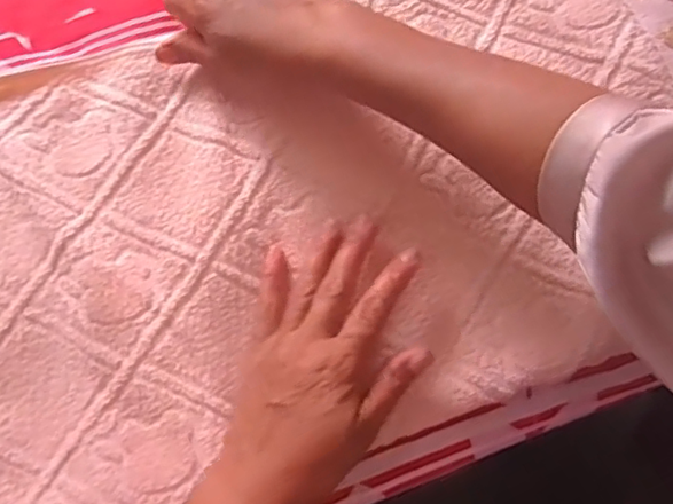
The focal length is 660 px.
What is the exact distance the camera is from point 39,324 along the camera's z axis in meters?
0.43

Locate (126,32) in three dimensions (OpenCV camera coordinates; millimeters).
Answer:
(-157, -166, 497)

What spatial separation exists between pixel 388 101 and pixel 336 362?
0.15m

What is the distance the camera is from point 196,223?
0.44 metres

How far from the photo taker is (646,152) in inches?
11.22

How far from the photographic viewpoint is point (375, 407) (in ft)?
1.25

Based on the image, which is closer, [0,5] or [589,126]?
[589,126]

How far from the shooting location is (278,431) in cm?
37.1

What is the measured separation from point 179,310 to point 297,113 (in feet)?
0.49

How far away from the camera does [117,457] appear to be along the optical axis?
0.41 metres

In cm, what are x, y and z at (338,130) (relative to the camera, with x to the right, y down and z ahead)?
(0.2, -8.2, 43.8)

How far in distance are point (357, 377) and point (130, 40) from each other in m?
0.30

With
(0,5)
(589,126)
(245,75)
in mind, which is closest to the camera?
(589,126)

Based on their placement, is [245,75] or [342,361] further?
[245,75]

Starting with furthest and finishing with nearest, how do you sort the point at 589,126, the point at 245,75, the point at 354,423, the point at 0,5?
the point at 0,5 → the point at 245,75 → the point at 354,423 → the point at 589,126

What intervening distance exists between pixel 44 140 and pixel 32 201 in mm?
46

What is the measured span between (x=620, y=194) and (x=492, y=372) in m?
0.16

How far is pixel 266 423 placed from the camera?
0.38 metres

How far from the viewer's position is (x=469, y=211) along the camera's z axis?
43.8cm

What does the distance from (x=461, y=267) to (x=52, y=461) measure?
0.28 meters

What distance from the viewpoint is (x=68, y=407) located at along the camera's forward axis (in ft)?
1.39

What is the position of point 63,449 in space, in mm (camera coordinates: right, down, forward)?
(-166, 120, 418)
